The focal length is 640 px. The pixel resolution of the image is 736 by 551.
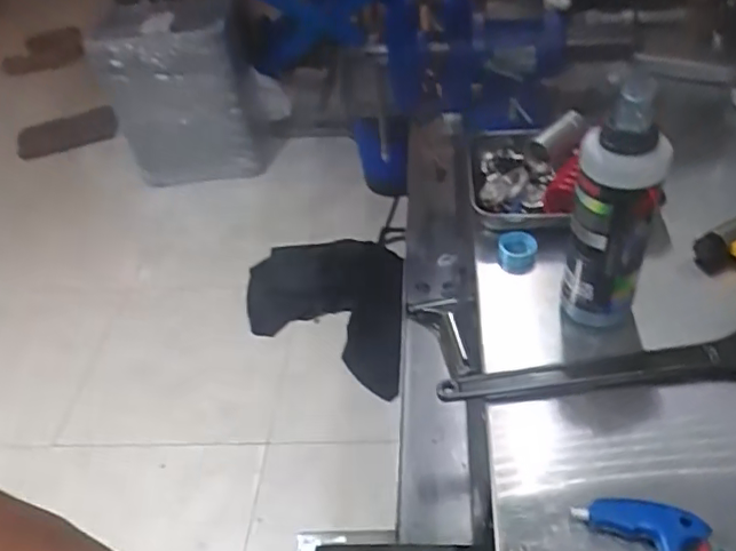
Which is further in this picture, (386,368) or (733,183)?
(386,368)

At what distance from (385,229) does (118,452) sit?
49.00 inches

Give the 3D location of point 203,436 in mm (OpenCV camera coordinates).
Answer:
(-479, 470, 1893)

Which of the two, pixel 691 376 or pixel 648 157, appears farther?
pixel 691 376

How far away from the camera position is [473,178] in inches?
39.35

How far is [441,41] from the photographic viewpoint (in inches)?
38.97

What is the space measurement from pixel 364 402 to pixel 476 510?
117.3 centimetres

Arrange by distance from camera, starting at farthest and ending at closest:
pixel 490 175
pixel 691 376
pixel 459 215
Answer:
pixel 459 215
pixel 490 175
pixel 691 376

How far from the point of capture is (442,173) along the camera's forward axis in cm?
113.6

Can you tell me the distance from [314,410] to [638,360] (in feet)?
4.298

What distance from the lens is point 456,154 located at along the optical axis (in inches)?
41.87

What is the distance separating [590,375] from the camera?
26.52 inches

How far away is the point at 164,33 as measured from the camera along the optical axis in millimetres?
2244

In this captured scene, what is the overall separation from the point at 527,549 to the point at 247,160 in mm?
2210

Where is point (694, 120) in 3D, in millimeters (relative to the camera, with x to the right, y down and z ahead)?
(596, -283, 1134)

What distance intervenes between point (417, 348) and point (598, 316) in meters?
0.249

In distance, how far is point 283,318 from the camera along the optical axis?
2.287 meters

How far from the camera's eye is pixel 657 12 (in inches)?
51.24

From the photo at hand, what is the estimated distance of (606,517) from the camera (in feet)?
1.836

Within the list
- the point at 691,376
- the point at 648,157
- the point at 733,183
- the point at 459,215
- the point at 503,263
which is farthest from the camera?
the point at 733,183

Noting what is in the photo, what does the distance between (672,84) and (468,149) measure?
0.372 meters

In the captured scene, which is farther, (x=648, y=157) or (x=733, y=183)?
(x=733, y=183)

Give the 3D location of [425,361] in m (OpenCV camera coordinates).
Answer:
(0.076, 0.114, 0.841)
